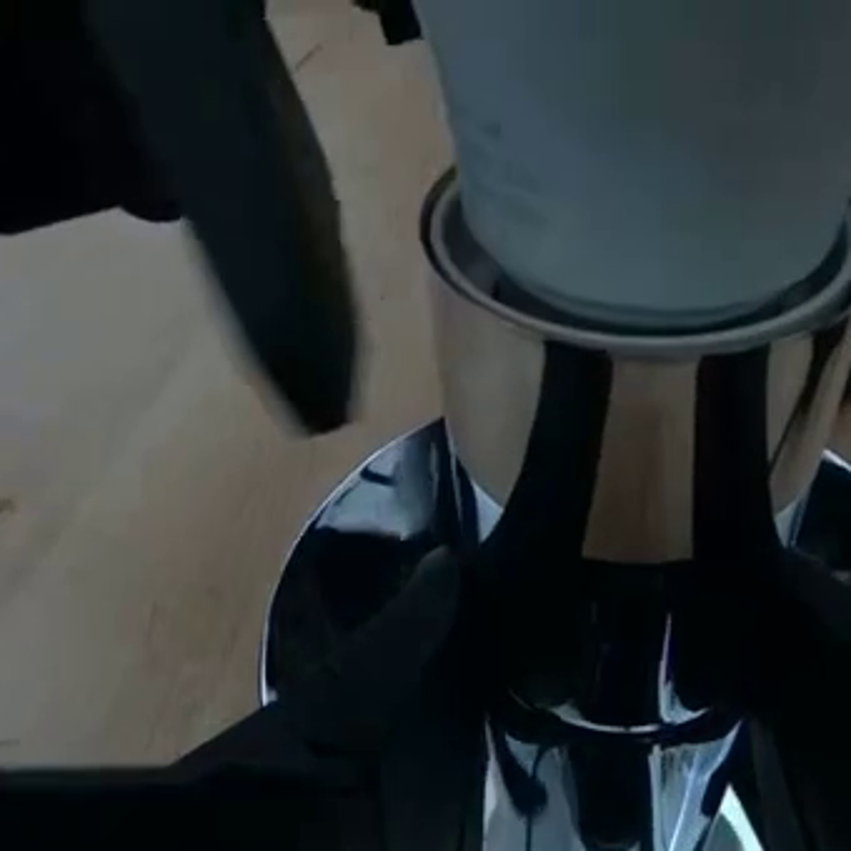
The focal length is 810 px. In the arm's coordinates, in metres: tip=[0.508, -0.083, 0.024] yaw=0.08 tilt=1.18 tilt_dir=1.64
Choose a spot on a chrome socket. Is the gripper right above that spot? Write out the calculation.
Chrome socket: pixel (614, 524)
Spot straight below the gripper: (611, 697)
Offset right in the image: about -0.003 m
Offset up in the image: about -0.016 m, ignoring height (the point only appears above the landing spot because of the viewpoint)
Image right, in the arm's axes = (cos(yaw), sin(yaw)) = (cos(0.08), sin(0.08)) = (0.997, 0.080)
Image up, in the arm's axes = (-sin(yaw), cos(yaw)) = (-0.080, 0.997)
Move = offset right * image right + offset up * image up = -0.003 * (0.997, 0.080) + (-0.016) * (-0.080, 0.997) = (-0.002, -0.016) m
New position = tip + move = (0.508, -0.083) + (-0.002, -0.016) = (0.506, -0.099) m
Distance to move = sqrt((-0.002)^2 + (-0.016)^2) = 0.016 m
Lined up (within 0.02 m)? 0.016 < 0.02, so yes
